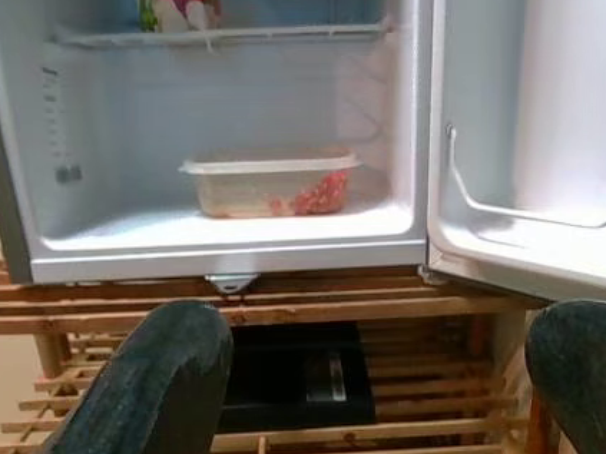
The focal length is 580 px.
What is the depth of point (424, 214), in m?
0.518
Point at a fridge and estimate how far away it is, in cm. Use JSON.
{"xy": [568, 116], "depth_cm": 36.0}
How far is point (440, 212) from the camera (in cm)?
37.6
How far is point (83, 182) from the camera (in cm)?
60.3
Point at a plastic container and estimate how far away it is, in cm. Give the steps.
Location: (304, 181)
Endpoints: (196, 187), (348, 180)
Span in pixels = √((348 - 196)² + (187 - 180)²) = 152 px
Physical span ≈ 15.2 cm
Depth = focal length × physical span / span in pixels = 580 × 15.2 / 152 = 58.0 cm
